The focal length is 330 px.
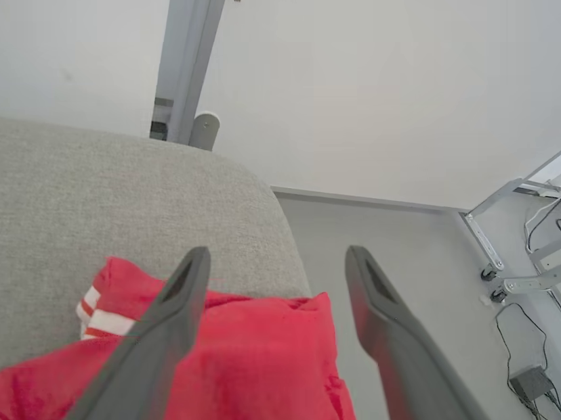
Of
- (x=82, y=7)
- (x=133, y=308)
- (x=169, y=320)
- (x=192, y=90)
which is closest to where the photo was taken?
(x=169, y=320)

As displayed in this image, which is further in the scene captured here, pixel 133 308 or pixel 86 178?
pixel 86 178

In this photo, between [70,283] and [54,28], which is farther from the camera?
[54,28]

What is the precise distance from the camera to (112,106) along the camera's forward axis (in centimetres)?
45.1

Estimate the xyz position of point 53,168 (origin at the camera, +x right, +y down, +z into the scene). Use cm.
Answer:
(-20.9, -3.9, 29.9)

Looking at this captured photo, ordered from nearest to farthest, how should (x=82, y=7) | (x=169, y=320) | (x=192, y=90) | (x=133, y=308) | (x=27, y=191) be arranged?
(x=169, y=320) < (x=133, y=308) < (x=27, y=191) < (x=82, y=7) < (x=192, y=90)

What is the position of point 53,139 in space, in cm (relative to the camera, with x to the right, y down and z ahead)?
(-20.9, -6.5, 29.8)

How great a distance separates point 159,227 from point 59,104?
264 mm

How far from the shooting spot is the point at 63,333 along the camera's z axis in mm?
217

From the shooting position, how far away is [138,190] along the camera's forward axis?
32.5 centimetres

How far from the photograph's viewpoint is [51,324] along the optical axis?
8.50 inches

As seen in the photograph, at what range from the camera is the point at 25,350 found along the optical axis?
201 millimetres

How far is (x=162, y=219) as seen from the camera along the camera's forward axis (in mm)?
313

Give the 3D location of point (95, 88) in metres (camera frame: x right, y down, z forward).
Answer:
(-0.242, -0.160, 0.423)

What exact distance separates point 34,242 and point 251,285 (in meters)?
0.176

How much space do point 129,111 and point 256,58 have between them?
215 mm

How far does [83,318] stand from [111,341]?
0.160ft

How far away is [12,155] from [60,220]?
0.289ft

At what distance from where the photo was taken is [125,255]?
10.71 inches

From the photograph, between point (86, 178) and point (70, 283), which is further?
point (86, 178)

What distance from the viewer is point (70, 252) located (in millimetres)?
253

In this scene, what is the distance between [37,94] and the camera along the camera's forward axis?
1.314 ft

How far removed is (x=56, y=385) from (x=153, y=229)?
154 mm
